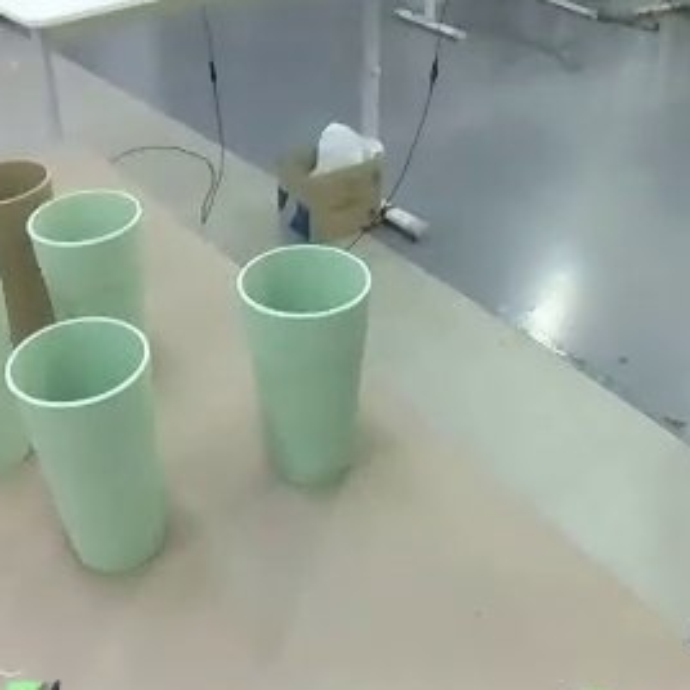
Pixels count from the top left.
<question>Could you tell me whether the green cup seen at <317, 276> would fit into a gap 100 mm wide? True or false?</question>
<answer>True.</answer>
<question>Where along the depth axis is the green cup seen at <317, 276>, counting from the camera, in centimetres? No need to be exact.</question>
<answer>About 63 cm.</answer>
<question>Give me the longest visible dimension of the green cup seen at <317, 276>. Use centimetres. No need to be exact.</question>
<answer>About 17 cm.</answer>
